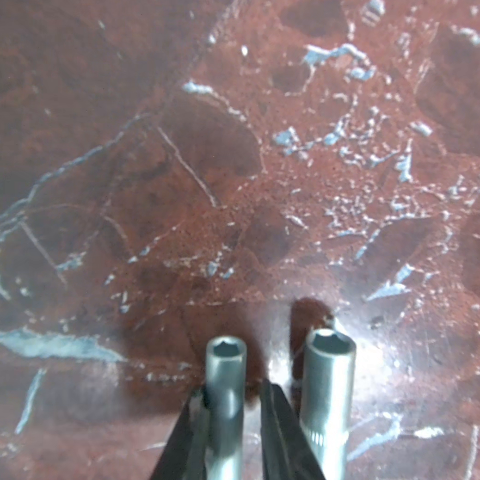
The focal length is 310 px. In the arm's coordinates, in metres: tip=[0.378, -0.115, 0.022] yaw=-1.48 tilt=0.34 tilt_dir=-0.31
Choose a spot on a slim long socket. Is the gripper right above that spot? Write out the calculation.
Slim long socket: pixel (224, 351)
Where the gripper would land: (235, 397)
Error right in the image ~ -0.003 m
Error up in the image ~ 0.017 m
Image right, in the arm's axes = (cos(yaw), sin(yaw)) = (cos(-1.48), sin(-1.48)) = (0.091, -0.996)
Image up, in the arm's axes = (-sin(yaw), cos(yaw)) = (0.996, 0.091)
Move = error right * image right + error up * image up = -0.003 * (0.091, -0.996) + 0.017 * (0.996, 0.091) = (0.017, 0.005) m
Goal = tip + move = (0.378, -0.115) + (0.017, 0.005) = (0.395, -0.110) m
Distance to move = sqrt(0.017**2 + 0.005**2) = 0.018 m
Lined up (within 0.02 m)? 0.018 < 0.02, so yes
